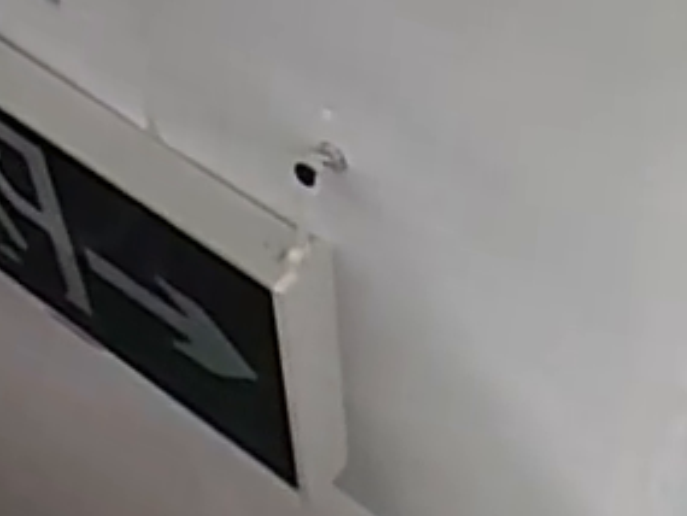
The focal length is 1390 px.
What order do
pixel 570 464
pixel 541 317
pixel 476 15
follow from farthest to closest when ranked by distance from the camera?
pixel 570 464 → pixel 541 317 → pixel 476 15

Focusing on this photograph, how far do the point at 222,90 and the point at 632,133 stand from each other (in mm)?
142

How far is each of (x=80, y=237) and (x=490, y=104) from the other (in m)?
0.214

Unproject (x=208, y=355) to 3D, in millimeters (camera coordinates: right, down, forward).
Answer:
(-48, 35, 496)

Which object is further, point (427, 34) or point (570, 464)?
point (570, 464)

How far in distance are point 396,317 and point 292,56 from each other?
95 millimetres

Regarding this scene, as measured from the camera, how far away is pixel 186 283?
459mm

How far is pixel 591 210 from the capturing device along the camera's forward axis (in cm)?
34.5

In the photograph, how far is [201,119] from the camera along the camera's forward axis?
42.5cm

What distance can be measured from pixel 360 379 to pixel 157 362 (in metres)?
0.104

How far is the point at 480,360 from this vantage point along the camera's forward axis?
1.361 feet

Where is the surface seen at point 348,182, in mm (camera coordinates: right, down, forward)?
(1, -22, 395)

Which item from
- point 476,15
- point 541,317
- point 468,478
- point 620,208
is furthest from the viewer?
point 468,478

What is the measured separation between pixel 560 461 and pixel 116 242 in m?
0.166

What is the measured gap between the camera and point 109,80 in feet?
1.458

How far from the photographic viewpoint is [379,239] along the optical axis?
0.408 m

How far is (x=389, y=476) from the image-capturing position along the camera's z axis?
1.738 feet

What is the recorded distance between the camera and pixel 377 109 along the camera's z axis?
1.187ft

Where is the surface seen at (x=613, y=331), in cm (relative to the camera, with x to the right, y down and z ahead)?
(7.3, 2.0, 37.5)

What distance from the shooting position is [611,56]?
0.285 metres

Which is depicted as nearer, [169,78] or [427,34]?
[427,34]

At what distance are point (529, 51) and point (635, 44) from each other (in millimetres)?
28

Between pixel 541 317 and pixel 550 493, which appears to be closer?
pixel 541 317
